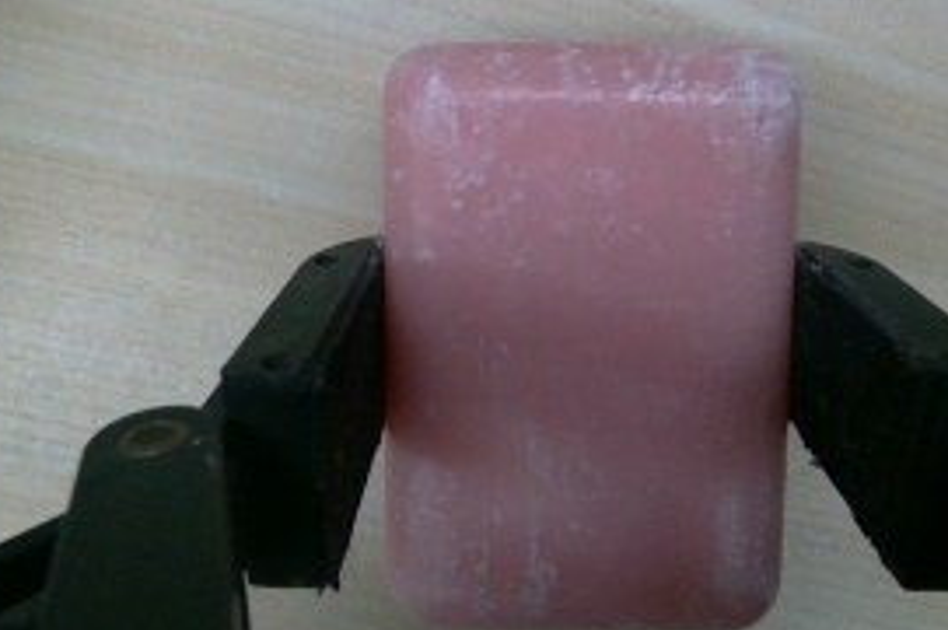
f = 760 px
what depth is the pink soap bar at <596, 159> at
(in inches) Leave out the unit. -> 3.0
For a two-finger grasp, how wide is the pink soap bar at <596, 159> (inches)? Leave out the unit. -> 1.7
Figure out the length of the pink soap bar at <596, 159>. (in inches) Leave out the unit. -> 2.4
